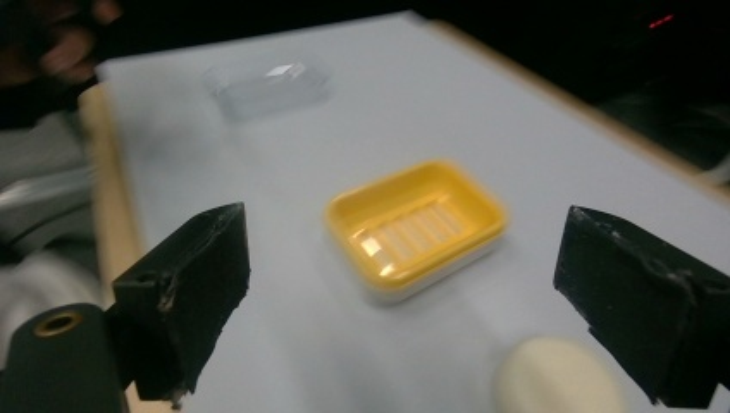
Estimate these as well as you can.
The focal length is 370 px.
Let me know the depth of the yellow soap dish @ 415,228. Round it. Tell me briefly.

Its depth is about 32 centimeters.

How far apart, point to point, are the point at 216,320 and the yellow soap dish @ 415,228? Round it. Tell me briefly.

approx 25 centimeters

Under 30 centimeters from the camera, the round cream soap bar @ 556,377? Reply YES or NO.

YES

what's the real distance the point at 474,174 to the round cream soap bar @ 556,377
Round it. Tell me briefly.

22 centimeters or so.

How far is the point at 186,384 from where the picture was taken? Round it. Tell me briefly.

Close to 6 centimeters.

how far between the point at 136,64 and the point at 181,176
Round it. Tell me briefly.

That's roughly 26 centimeters.

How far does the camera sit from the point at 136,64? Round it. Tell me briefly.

I'd estimate 51 centimeters.

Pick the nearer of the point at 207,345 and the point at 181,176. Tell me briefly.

The point at 207,345, it seems.

